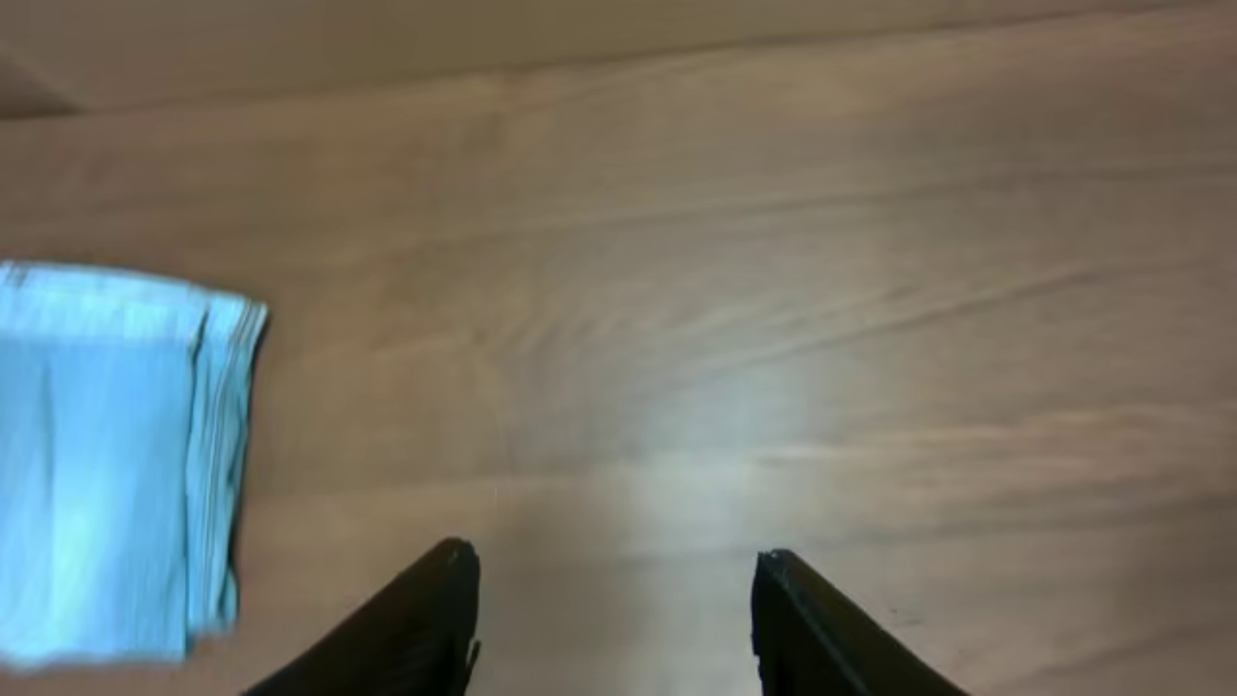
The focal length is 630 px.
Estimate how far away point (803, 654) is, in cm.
7.3
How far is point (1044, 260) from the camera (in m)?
0.539
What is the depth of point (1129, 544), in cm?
48.2
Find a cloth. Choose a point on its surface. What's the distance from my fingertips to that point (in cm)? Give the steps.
Where the fingertips would meet: pixel (615, 571), depth ≈ 9.5 cm
Cloth: pixel (126, 345), depth ≈ 46.4 cm
Ahead = object depth - fingertip depth = 46.4 - 9.5 = 36.9 cm
Right of the fingertips ≈ -36.9 cm
Down from the fingertips ≈ -3.7 cm
Total distance = √(ahead² + right² + down²) = √(36.9² + (-36.9)² + (-3.7)²) = 52.3 cm
